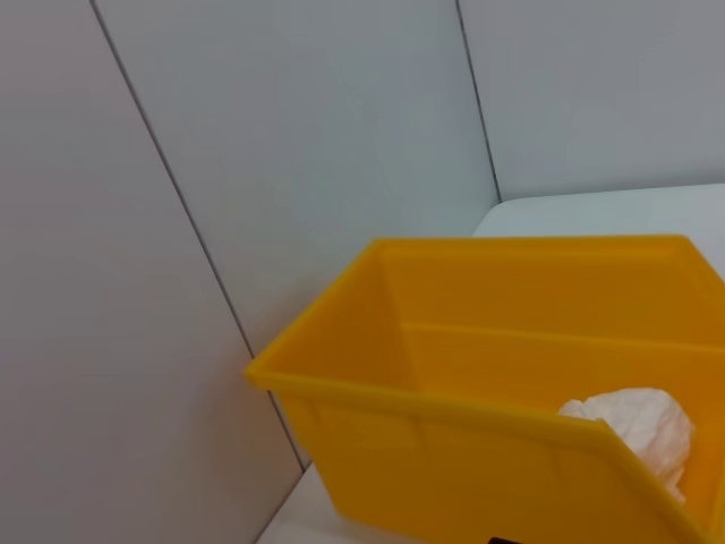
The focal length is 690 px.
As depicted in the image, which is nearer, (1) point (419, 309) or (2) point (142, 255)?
(2) point (142, 255)

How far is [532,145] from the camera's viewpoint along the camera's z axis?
0.689 metres

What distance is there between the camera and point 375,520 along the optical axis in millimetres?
382

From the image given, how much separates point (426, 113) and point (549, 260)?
10.54 inches

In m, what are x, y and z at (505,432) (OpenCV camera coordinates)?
(0.060, 0.063, 0.276)

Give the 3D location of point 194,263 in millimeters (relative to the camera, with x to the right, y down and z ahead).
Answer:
(-87, -6, 376)

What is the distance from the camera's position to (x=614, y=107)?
637mm

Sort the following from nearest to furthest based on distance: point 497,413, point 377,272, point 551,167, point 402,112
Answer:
1. point 497,413
2. point 377,272
3. point 402,112
4. point 551,167

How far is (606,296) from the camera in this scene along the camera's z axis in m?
0.366

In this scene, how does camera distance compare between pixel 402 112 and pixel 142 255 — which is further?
pixel 402 112

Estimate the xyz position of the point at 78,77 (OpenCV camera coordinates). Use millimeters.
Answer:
(-127, -90, 320)

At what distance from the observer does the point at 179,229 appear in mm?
368

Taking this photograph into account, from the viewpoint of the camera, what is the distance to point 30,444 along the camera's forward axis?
0.298 meters

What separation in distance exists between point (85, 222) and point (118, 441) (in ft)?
0.348

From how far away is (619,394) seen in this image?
0.346m

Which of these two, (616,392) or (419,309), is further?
(419,309)

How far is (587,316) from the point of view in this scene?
379 mm

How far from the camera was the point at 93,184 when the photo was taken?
32.6 cm

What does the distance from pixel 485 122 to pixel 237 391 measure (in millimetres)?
419

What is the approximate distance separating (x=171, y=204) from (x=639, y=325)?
0.832ft

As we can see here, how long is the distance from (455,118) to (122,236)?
39.9 cm

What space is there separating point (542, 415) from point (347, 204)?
0.269 meters

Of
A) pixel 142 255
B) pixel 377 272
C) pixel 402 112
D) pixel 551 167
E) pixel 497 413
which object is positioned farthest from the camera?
pixel 551 167
